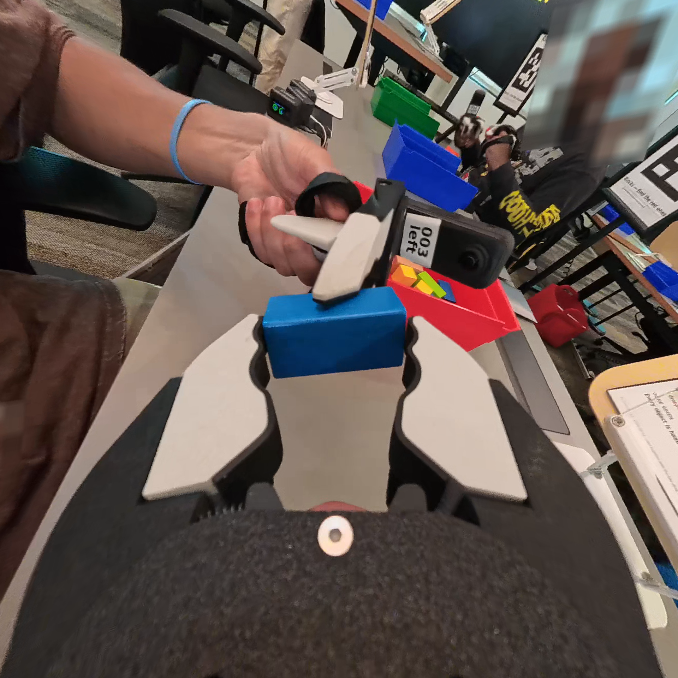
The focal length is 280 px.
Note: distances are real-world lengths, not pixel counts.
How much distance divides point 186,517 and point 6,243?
505 mm

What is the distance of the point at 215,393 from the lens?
83 millimetres

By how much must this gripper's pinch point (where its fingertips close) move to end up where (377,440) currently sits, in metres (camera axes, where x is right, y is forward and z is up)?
(0.047, 0.198, -0.131)

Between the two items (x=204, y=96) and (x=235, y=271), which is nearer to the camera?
(x=235, y=271)

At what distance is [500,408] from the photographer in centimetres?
7.9

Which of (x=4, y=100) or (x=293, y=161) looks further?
(x=4, y=100)

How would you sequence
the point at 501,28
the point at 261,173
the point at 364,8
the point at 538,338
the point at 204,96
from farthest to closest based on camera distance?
the point at 501,28
the point at 364,8
the point at 204,96
the point at 538,338
the point at 261,173

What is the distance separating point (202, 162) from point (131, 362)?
7.59 inches

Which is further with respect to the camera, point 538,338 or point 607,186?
point 607,186

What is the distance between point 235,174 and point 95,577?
25.1cm

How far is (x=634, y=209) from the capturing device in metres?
0.832

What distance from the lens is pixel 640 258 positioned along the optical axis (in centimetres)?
212.5

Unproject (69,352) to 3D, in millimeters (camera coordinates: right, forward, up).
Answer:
(-300, 317, -15)

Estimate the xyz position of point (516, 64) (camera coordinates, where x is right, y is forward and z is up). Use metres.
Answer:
(1.743, 2.799, 2.702)

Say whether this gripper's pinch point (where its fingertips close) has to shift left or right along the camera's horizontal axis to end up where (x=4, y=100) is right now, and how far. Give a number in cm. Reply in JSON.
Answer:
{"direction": "left", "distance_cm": 27.8}

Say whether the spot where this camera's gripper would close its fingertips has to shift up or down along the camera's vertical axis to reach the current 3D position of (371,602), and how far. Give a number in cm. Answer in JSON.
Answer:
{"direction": "down", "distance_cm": 4.9}

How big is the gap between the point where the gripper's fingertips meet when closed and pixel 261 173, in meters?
0.154

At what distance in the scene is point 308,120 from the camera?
819 millimetres

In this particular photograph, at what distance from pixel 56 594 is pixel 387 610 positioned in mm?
52

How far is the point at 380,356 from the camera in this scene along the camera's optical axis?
13.2 cm

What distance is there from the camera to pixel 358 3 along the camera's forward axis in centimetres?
128.4

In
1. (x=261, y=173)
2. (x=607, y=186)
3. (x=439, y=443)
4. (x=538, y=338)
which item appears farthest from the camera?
(x=607, y=186)

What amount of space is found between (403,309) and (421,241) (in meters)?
0.135

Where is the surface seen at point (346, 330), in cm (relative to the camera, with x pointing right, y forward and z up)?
(0.3, 12.2, 0.4)

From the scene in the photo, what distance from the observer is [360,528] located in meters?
0.050

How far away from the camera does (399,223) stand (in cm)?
19.1

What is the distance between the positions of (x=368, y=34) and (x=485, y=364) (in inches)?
37.83
